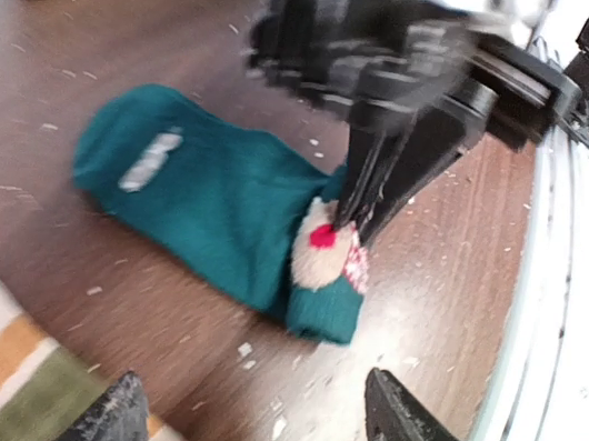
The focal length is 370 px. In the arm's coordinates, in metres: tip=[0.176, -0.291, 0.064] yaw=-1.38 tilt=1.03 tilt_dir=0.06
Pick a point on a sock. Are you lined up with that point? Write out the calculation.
Sock: at (218, 191)
Spot straight below the gripper: (228, 398)
Error right in the image ≈ -0.009 m
Error up in the image ≈ 0.093 m
Image right, in the arm's axes = (cos(yaw), sin(yaw)) = (cos(-1.38), sin(-1.38)) = (0.190, -0.982)
Image up, in the arm's axes = (-sin(yaw), cos(yaw)) = (0.982, 0.190)
Move = error right * image right + error up * image up = -0.009 * (0.190, -0.982) + 0.093 * (0.982, 0.190) = (0.090, 0.027) m
New position = tip + move = (0.176, -0.291) + (0.090, 0.027) = (0.266, -0.264) m
Distance to move = sqrt(0.090^2 + 0.027^2) = 0.094 m
Lined up (within 0.02 m)? 0.094 >= 0.02, so no
